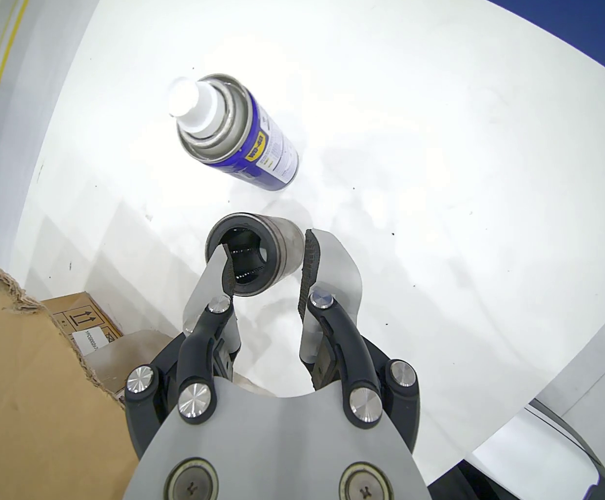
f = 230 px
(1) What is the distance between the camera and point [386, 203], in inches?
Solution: 7.3 in.
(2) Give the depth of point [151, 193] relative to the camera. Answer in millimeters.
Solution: 238 mm.
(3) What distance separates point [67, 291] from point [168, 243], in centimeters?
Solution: 18.2 cm.
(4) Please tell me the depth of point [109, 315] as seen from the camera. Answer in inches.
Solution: 10.5 in.
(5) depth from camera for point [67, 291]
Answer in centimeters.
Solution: 28.1 cm.
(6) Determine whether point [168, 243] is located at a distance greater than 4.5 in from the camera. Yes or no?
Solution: Yes.
